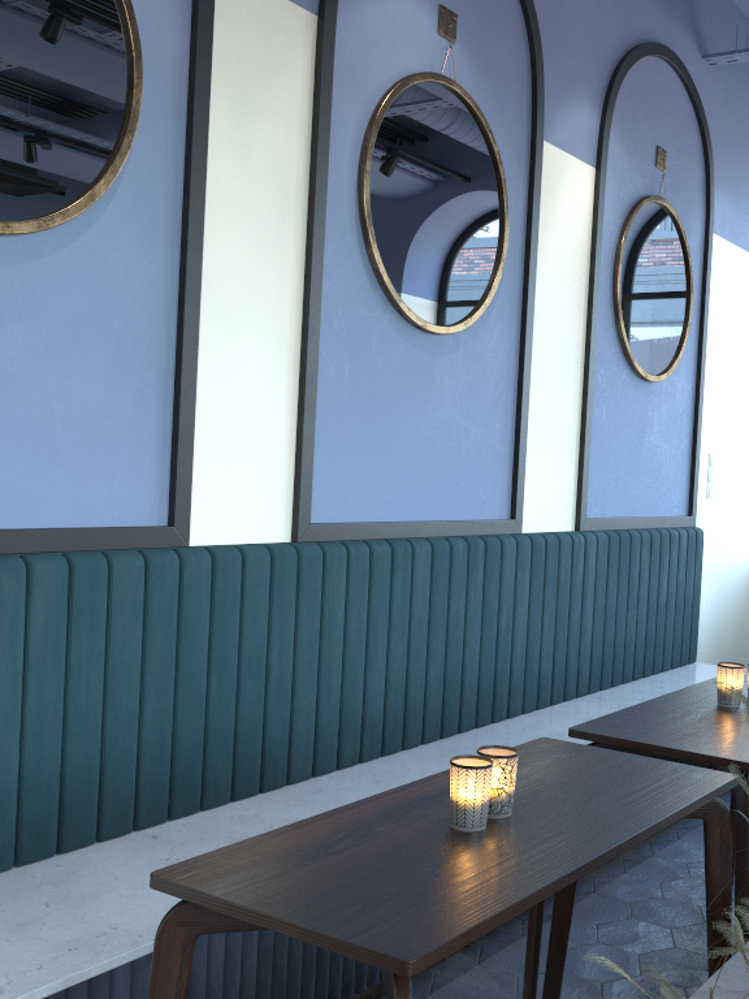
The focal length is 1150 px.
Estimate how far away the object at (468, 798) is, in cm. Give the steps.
Edge pixels: (470, 756), (470, 832)
Real size ≈ 13.7 cm
Size in the image = 832 − 756 = 76 px
Distance from the camera = focal length × real size ÷ size in the image = 1150 × 13.7 ÷ 76 = 207.3 cm
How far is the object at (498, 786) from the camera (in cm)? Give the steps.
Edge pixels: (495, 745), (507, 818)
Real size ≈ 13.7 cm
Size in the image = √((507 − 495)² + (818 − 745)²) = 74 px
Distance from the camera = focal length × real size ÷ size in the image = 1150 × 13.7 ÷ 74 = 212.9 cm
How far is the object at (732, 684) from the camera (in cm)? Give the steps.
Edge pixels: (731, 662), (728, 707)
Real size ≈ 13.0 cm
Size in the image = √((731 − 728)² + (707 − 662)²) = 45 px
Distance from the camera = focal length × real size ÷ size in the image = 1150 × 13.0 ÷ 45 = 332.2 cm
